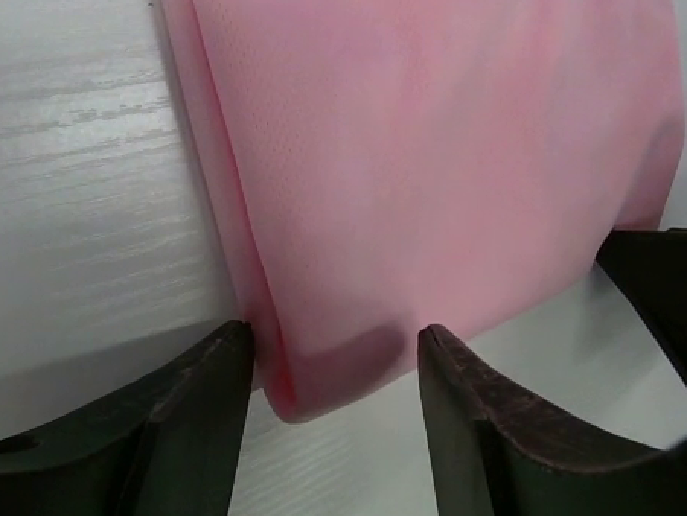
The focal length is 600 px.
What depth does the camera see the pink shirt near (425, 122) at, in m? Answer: I'd say 0.170 m.
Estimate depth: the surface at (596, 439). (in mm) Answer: The camera is 75 mm from the surface at (596, 439).
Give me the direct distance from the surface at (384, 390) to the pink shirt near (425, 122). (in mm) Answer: About 82 mm.
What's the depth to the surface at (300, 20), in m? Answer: Roughly 0.142 m from the viewpoint.
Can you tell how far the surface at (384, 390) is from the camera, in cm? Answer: 18.4 cm from the camera.
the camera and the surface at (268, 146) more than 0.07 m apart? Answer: yes
